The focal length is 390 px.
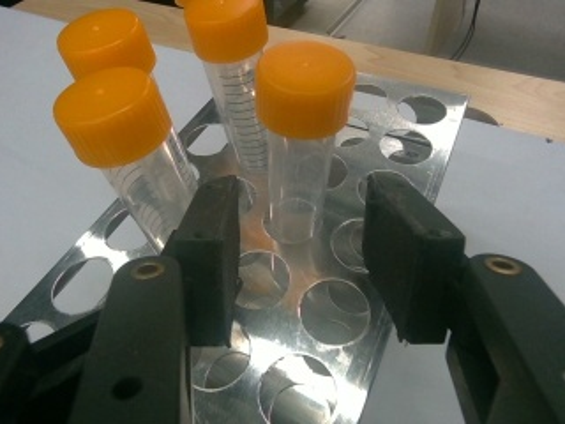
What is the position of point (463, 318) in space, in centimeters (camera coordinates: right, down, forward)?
(3.4, 2.0, 7.2)

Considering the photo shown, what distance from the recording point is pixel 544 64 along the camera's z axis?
1484 mm

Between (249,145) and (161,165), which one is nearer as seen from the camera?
(161,165)

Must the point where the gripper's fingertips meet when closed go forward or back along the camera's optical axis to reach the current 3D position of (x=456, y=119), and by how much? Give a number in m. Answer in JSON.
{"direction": "forward", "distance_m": 0.038}

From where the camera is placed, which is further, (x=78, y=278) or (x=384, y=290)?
(x=78, y=278)

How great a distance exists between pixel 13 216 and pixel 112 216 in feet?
0.49

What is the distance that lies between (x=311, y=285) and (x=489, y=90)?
283 millimetres

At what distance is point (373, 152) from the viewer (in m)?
0.14

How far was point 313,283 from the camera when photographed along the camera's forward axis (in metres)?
0.11

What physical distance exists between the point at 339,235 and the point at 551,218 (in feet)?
0.51

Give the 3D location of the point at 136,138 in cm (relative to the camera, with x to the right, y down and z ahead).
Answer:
(-2.9, -1.4, 7.5)

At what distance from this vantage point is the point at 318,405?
0.294 ft

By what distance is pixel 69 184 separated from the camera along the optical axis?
0.805 ft

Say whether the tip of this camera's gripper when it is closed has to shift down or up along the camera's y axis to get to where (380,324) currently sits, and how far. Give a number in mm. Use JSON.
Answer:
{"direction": "down", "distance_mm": 23}

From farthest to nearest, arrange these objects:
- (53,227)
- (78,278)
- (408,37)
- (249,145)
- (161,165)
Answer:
(408,37) → (53,227) → (78,278) → (249,145) → (161,165)

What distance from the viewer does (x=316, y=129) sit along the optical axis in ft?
0.23

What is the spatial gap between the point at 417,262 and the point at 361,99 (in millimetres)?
104

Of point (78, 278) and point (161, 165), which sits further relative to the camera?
point (78, 278)

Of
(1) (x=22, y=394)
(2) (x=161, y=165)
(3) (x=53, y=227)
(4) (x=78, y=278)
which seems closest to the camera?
(1) (x=22, y=394)

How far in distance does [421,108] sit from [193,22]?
0.10m

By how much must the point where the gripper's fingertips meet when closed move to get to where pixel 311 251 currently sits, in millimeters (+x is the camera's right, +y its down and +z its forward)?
(2, 5, 3)

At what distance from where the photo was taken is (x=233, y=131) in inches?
4.97

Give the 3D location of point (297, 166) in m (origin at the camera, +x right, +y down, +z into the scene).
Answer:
(0.003, -0.009, 0.079)

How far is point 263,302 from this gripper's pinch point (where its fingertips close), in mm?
23

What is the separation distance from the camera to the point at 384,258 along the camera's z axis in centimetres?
8.8

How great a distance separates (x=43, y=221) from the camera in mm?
227

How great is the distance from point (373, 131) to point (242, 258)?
0.07 meters
